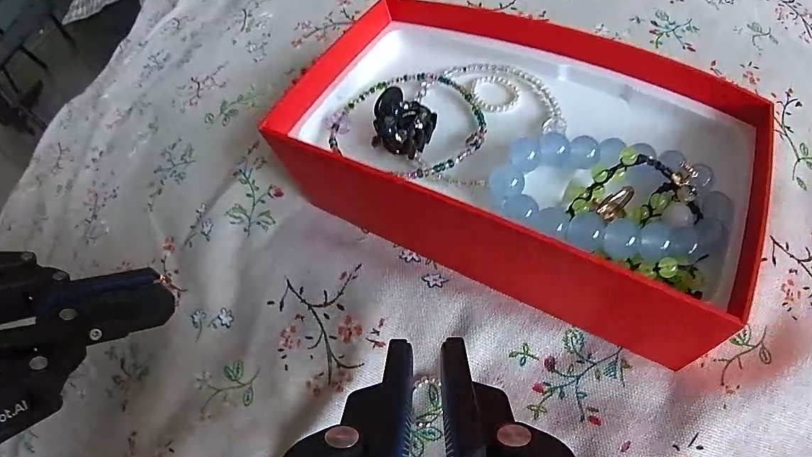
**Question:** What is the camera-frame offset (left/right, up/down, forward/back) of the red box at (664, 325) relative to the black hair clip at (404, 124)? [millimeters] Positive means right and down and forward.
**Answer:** (78, 67, -40)

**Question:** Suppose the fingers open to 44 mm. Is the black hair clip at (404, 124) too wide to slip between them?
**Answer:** no

